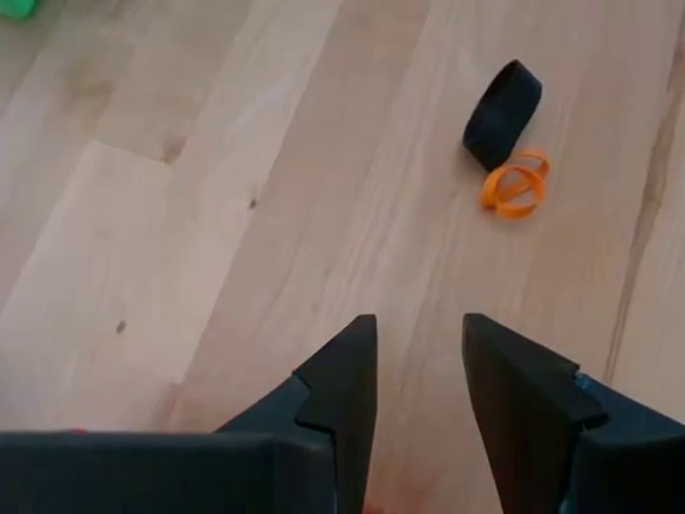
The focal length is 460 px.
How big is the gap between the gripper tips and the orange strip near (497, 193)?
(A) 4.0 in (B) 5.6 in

(B) 5.6 in

